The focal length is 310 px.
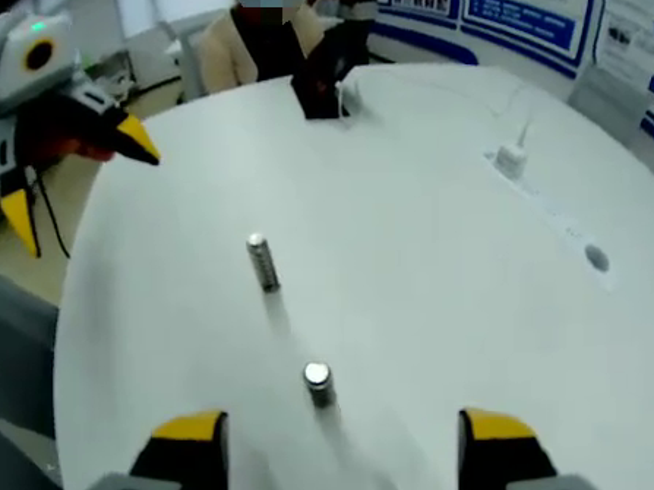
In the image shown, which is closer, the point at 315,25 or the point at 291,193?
the point at 291,193

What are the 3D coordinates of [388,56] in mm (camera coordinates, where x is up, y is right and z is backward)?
(2283, 693, -3139)

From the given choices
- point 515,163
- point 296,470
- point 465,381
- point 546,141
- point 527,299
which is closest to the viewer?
point 296,470

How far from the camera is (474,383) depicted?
18.7 cm

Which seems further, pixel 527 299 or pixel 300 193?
pixel 300 193

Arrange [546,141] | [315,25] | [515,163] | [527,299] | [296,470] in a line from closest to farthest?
[296,470]
[527,299]
[515,163]
[546,141]
[315,25]

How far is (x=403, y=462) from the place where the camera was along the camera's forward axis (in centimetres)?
15.5

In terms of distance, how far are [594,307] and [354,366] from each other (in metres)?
0.249

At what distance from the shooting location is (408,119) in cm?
46.4

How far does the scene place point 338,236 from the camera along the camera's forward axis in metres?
0.290

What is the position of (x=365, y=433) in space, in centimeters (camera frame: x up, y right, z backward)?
(-12.2, 2.4, -17.1)

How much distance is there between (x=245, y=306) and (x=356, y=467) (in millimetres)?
151

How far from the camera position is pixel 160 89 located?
324.5 cm

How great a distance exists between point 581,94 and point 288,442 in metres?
1.938

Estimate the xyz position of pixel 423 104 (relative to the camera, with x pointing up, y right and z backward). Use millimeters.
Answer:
(265, 175, -511)

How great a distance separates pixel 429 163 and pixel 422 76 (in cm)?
42.5

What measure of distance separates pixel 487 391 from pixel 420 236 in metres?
0.156

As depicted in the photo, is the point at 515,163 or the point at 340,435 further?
the point at 515,163

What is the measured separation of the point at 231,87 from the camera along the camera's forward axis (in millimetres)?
816

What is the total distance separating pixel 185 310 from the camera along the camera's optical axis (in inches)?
9.50

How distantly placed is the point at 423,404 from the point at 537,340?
0.382ft

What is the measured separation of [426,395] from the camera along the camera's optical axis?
7.30 inches

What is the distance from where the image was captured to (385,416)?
0.586ft
